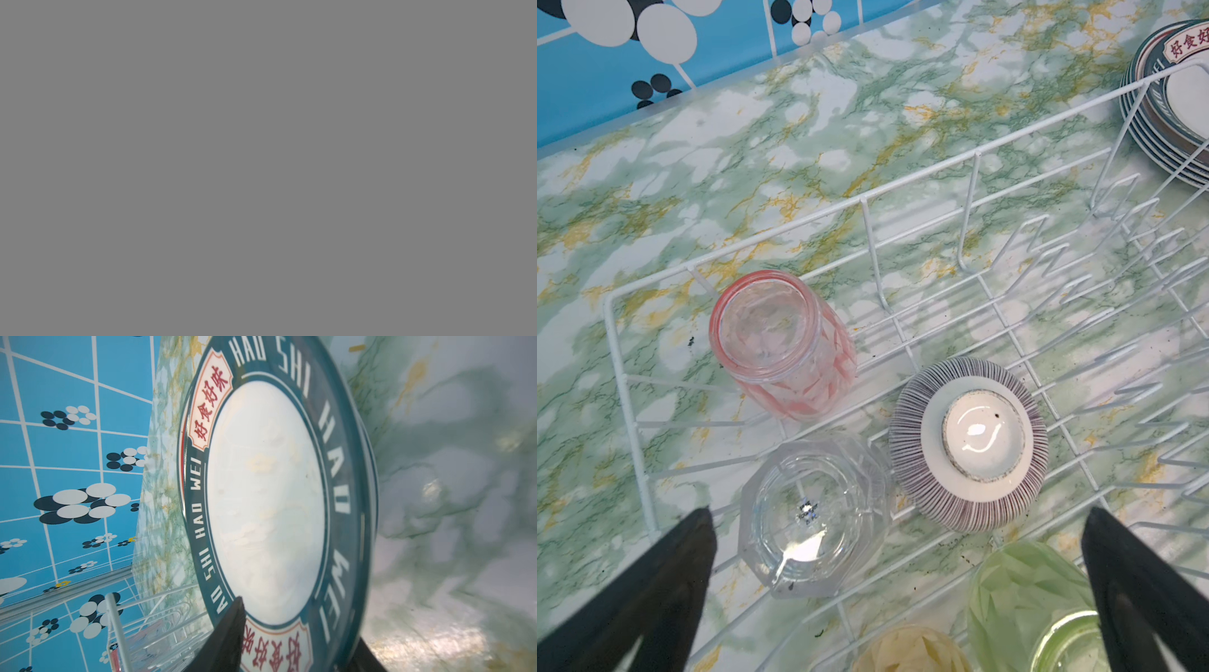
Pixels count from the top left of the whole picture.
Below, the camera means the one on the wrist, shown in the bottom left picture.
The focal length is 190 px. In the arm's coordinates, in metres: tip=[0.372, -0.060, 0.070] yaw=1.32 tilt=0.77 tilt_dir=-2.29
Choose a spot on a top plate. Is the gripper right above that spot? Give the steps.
Top plate: at (267, 499)
Going straight down, the gripper lands at: (310, 582)
Error right in the picture ≈ -0.042 m
Error up in the picture ≈ 0.043 m
Picture right, in the arm's axes = (cos(yaw), sin(yaw)) = (cos(1.32), sin(1.32)) = (0.248, 0.969)
Picture up, in the arm's axes = (-sin(yaw), cos(yaw)) = (-0.969, 0.248)
Move = error right × picture right + error up × picture up = -0.042 × (0.248, 0.969) + 0.043 × (-0.969, 0.248) = (-0.052, -0.030) m
Target = tip + move = (0.372, -0.060) + (-0.052, -0.030) = (0.320, -0.090) m
Distance to move = √((-0.052)² + (-0.030)²) = 0.060 m
Lined up (within 0.02 m)? 0.060 ≥ 0.02, so no
